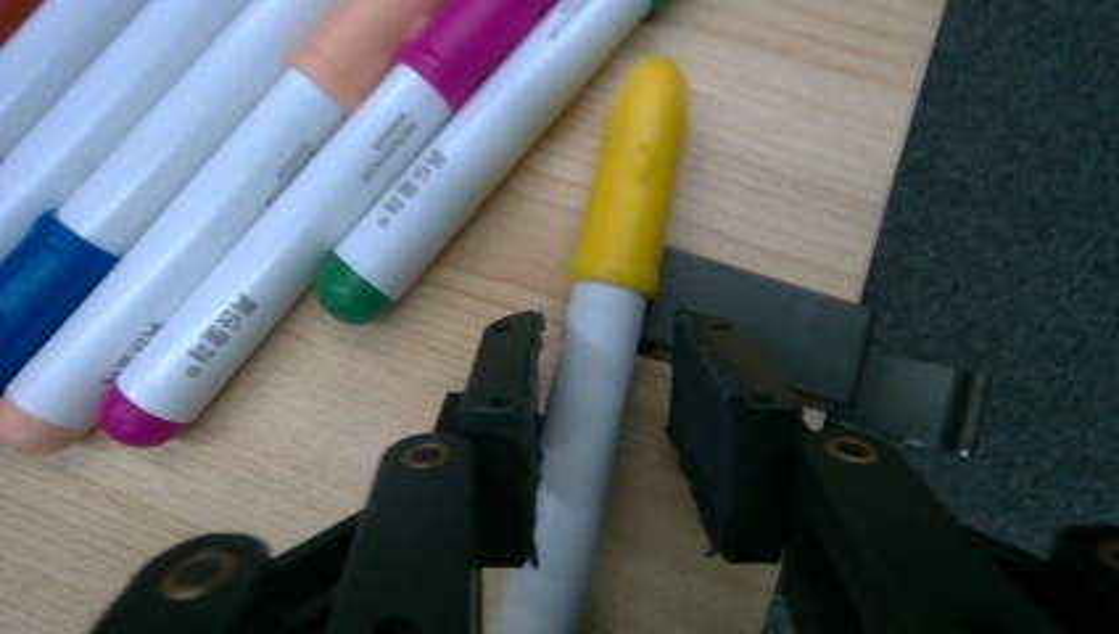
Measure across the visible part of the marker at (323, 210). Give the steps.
Actual size ≈ 1.4 cm
Edge pixels: (291, 182), (345, 229)
Size in pixels = √((345 − 291)² + (229 − 182)²) = 72 px
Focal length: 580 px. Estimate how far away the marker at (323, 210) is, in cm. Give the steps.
Distance = focal length × actual size ÷ size in pixels = 580 × 1.4 ÷ 72 = 11.3 cm
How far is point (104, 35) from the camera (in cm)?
11.9
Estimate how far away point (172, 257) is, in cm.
11.1
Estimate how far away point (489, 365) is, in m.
0.079
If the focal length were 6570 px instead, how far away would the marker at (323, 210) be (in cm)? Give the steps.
Distance = focal length × actual size ÷ size in pixels = 6570 × 1.4 ÷ 72 = 127.8 cm
